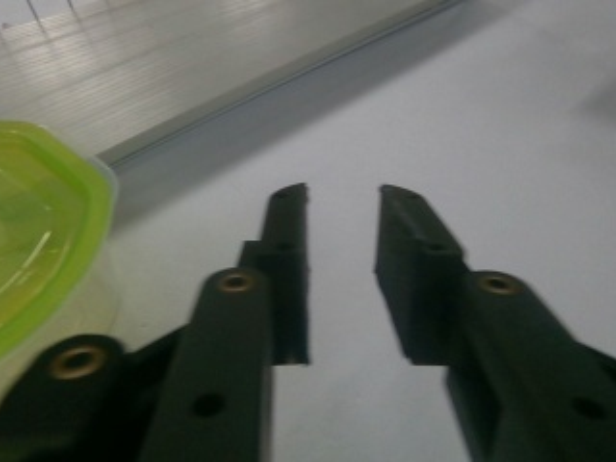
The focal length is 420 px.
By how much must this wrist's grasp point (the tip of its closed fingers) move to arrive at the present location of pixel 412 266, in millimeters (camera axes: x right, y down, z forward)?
(9, 1, -29)

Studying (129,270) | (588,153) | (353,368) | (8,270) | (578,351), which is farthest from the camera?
(588,153)

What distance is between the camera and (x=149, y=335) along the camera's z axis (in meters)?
0.17

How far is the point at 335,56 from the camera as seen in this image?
0.959 feet

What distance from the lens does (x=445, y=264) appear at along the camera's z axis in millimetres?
81

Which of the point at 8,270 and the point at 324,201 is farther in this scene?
the point at 324,201

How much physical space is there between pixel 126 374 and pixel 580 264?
214 mm

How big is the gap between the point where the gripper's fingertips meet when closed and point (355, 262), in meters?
0.09

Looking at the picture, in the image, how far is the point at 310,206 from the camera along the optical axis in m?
0.22

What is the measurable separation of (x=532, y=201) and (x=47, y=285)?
0.743 ft

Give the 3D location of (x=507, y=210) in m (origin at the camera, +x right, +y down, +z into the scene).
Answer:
(0.107, -0.011, 0.221)

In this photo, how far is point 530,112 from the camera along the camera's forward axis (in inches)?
10.73

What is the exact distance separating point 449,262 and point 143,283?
0.481 feet

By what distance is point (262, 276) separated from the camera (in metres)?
0.08

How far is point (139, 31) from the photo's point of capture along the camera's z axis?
0.934 ft

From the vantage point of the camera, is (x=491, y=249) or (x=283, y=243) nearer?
(x=283, y=243)

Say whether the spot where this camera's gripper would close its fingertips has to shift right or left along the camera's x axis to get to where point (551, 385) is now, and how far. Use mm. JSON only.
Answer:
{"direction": "right", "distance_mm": 20}

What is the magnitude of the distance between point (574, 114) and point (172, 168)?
26.0cm

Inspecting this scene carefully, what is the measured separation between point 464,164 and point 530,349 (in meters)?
0.20

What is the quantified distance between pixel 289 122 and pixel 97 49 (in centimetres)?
13.7

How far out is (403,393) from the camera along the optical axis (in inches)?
6.37

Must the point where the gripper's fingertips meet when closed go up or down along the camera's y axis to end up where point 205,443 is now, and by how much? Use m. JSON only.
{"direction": "down", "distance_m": 0.017}

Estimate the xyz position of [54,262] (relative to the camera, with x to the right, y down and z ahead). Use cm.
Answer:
(-7.5, 0.9, 12.4)

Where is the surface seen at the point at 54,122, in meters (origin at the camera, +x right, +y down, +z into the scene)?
(-0.138, -0.059, 0.227)

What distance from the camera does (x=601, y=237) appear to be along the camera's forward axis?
8.38 inches

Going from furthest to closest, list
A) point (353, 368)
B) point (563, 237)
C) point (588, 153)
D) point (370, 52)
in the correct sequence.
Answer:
point (370, 52) > point (588, 153) > point (563, 237) > point (353, 368)

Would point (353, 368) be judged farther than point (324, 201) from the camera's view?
No
